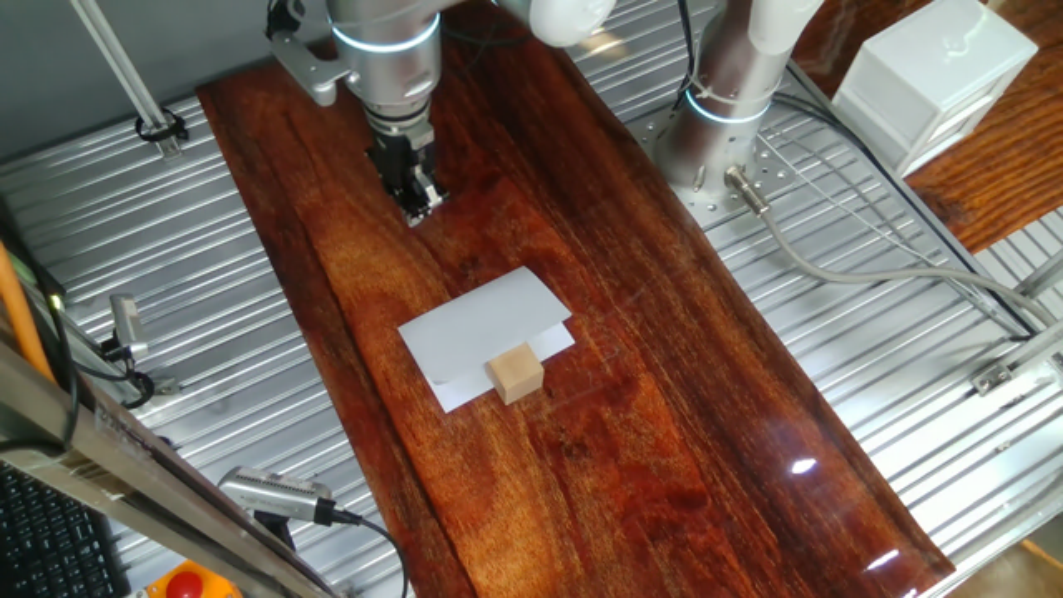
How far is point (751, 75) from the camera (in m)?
0.999
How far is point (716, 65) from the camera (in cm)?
100.9
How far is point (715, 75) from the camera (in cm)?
102.2
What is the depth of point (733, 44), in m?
0.969
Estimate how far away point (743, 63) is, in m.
0.984
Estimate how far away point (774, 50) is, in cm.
96.5
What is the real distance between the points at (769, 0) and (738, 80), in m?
0.144
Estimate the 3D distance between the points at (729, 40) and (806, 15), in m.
0.093
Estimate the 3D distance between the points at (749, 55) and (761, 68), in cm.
3.1
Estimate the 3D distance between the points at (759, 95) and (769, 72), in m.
0.042
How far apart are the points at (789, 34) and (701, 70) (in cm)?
13.0
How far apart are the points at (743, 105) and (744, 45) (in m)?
0.106
